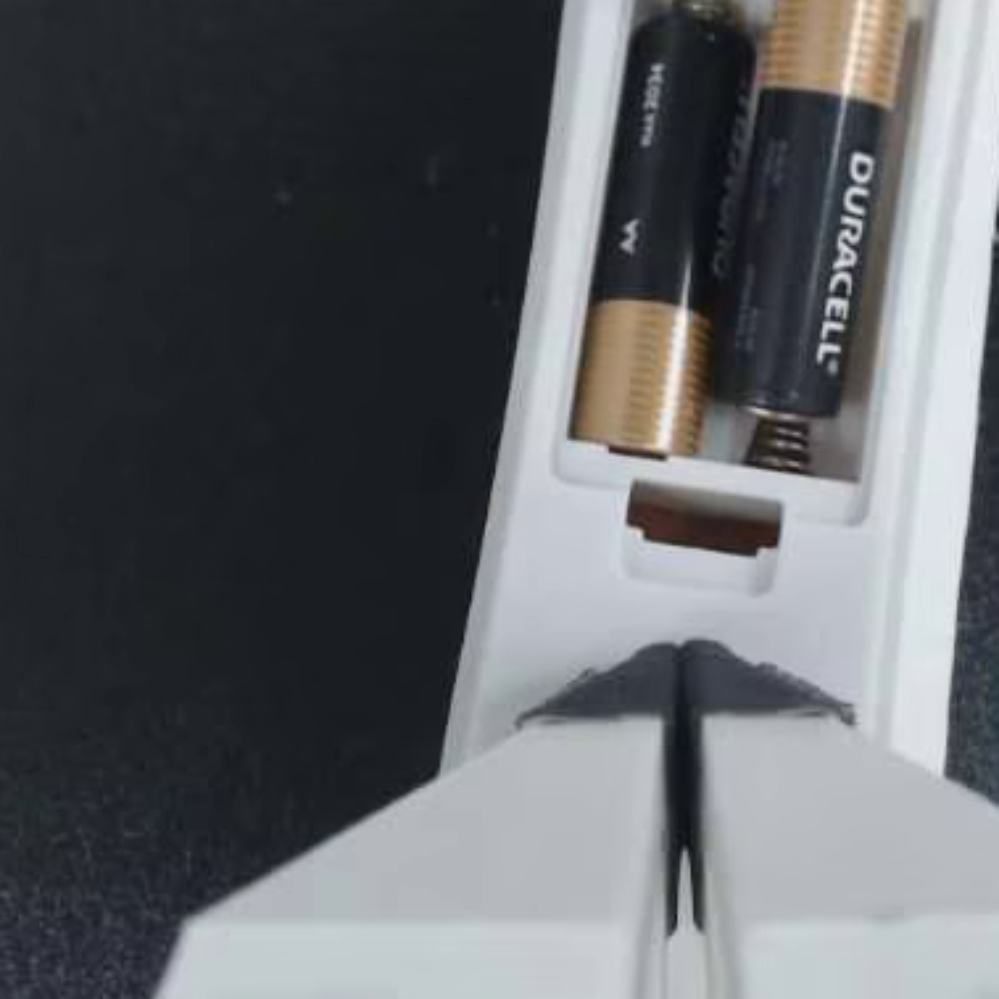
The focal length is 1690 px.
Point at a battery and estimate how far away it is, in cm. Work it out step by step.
Pixel: (684, 119)
Opposite edges: (606, 210), (731, 230)
Apparent size = sqrt((731 - 606)^2 + (230 - 210)^2) = 127 px
Actual size: about 1.5 cm
Distance from the camera = focal length * actual size / apparent size = 1690 * 1.5 / 127 = 20.0 cm
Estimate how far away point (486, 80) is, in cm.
22.5
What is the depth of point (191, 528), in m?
0.226
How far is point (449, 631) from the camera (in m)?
0.227
